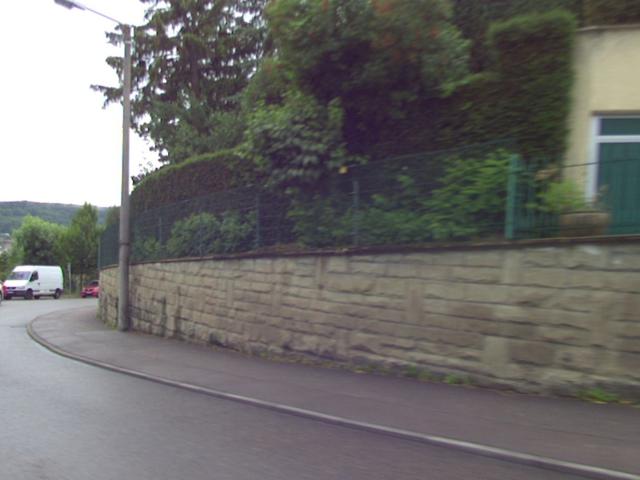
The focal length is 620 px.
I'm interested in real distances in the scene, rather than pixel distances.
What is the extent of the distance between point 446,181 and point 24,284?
38.6 m

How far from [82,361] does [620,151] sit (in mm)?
8869

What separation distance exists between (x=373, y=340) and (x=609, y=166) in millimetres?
3810

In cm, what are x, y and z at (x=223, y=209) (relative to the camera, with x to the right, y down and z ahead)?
(-202, -62, 1291)

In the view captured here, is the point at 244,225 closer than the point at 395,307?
No

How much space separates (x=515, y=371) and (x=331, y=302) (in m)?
3.03

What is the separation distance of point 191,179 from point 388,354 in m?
7.38

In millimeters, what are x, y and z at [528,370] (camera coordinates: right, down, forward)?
(2498, 1547, 7978)

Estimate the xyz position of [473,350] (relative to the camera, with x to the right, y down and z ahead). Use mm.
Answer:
(1960, 1399, 8447)

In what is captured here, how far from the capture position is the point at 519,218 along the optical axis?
881 centimetres

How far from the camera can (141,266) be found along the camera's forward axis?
15.8 m

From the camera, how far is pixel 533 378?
794 centimetres

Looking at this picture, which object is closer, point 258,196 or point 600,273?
point 600,273

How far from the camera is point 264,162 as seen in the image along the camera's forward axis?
1243 centimetres

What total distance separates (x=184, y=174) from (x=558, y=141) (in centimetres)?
887

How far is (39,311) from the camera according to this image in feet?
77.6

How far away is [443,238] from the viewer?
8697mm

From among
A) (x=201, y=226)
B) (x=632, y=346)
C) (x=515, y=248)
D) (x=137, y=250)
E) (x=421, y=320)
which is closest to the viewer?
(x=632, y=346)

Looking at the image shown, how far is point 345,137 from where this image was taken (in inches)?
396

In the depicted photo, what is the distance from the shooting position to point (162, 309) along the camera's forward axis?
14.4 meters

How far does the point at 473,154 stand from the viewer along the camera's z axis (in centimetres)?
932

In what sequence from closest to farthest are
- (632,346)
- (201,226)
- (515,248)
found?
(632,346), (515,248), (201,226)
